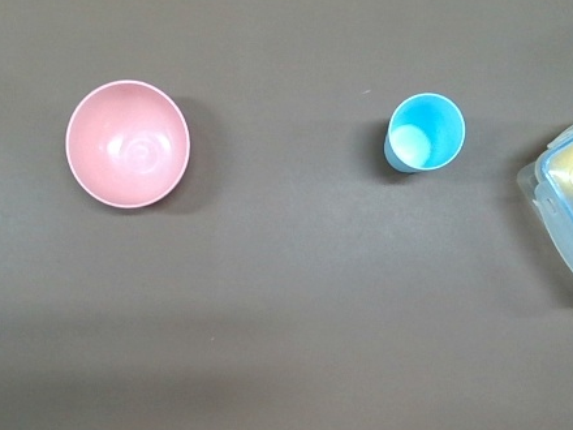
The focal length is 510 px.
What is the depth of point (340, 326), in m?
0.598
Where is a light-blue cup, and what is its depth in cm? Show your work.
Pixel: (427, 130)
Edges: (418, 94), (429, 170)
Span in pixels = √((429 − 418)² + (170 − 94)²) = 77 px
Physical span ≈ 8.2 cm
Depth = focal length × physical span ÷ span in pixels = 510 × 8.2 ÷ 77 = 54.3 cm
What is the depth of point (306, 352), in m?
0.602
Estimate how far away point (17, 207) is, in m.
0.596
